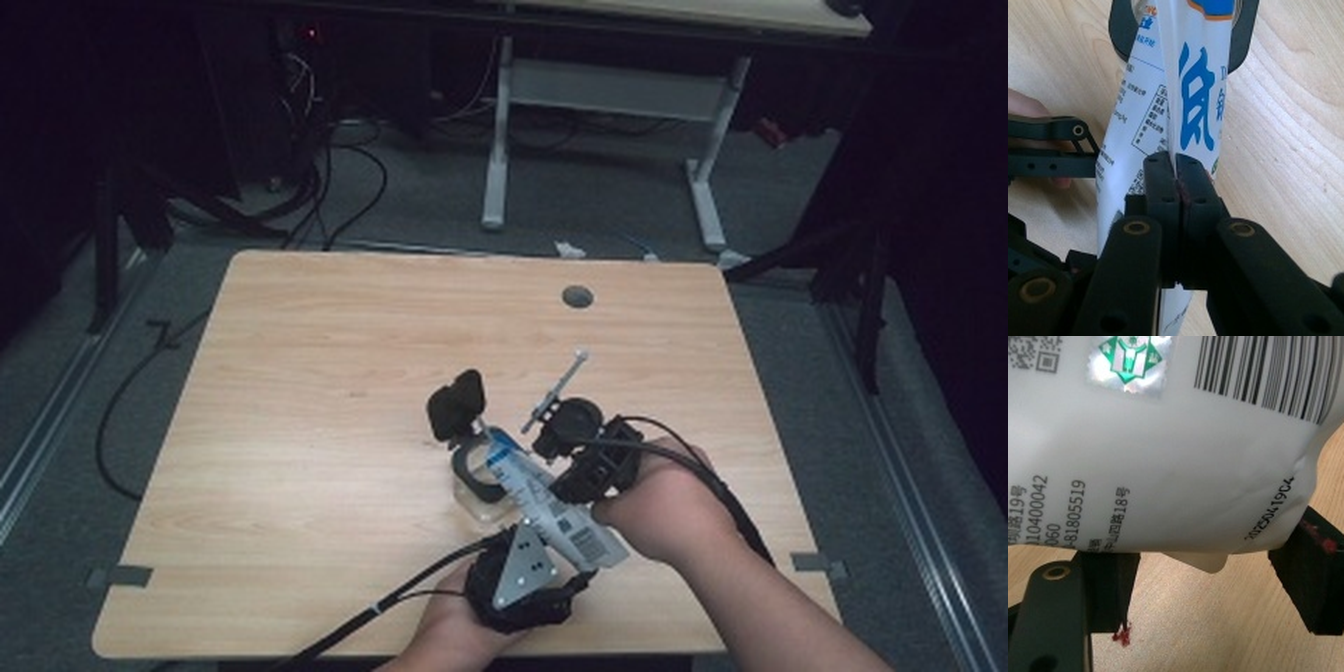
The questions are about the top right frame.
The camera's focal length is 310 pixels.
Prompt: ok so the pouch @ x=1163, y=96 and the container @ x=1245, y=32, which one is further away from the camera in this shot
Response: The container.

Prompt: Are the camera and the spot at pixel x=1053, y=204 less than 0.1 meters apart?
Response: No.

Prompt: Estimate the distance between the camera and the spot at pixel x=1077, y=132. Report lengths in m.
Response: About 0.147 meters.

